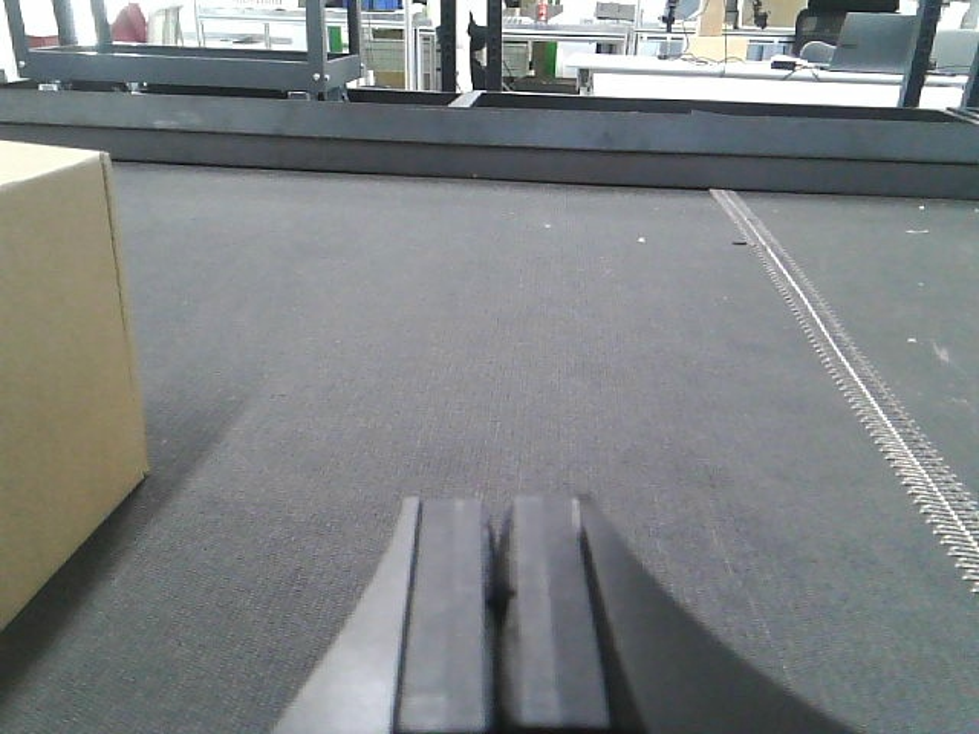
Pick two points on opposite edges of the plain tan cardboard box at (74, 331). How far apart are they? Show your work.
Real size ≈ 16.0 cm
Opposite edges: (74, 150), (74, 549)
Size in the image = 549 - 150 = 399 px
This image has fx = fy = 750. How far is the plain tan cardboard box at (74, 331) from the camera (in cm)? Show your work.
Depth = focal length × real size / size in the image = 750 × 16.0 / 399 = 30.1 cm
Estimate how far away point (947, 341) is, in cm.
52.5
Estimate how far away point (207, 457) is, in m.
0.369
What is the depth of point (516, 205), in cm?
80.2
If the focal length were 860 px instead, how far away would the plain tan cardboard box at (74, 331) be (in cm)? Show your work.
Depth = focal length × real size / size in the image = 860 × 16.0 / 399 = 34.5 cm
